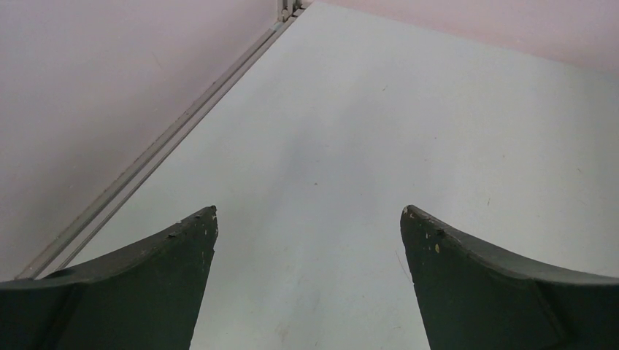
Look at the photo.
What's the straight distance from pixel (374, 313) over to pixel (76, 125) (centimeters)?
29.0 centimetres

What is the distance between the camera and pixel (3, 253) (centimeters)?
25.0 centimetres

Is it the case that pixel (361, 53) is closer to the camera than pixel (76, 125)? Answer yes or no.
No

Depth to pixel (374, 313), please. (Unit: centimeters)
22.8 centimetres

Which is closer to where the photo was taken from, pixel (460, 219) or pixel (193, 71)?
Pixel (460, 219)

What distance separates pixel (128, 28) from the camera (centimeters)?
27.8 centimetres

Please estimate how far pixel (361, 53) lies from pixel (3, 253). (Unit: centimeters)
43.4 centimetres

